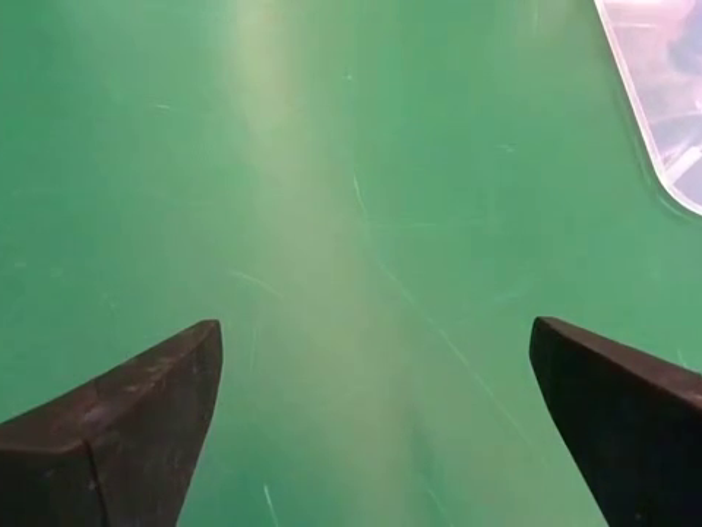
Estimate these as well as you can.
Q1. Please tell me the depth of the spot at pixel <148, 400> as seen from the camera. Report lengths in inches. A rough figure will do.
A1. About 3 inches.

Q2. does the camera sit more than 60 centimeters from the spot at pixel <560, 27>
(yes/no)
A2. No.

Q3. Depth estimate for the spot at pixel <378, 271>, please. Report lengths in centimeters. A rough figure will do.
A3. About 18 centimeters.

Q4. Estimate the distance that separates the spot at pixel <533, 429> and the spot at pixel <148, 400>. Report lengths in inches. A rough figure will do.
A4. About 5 inches.

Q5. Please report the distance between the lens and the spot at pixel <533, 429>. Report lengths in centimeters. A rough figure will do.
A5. About 16 centimeters.

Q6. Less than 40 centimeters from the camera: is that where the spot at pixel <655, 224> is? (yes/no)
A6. Yes.

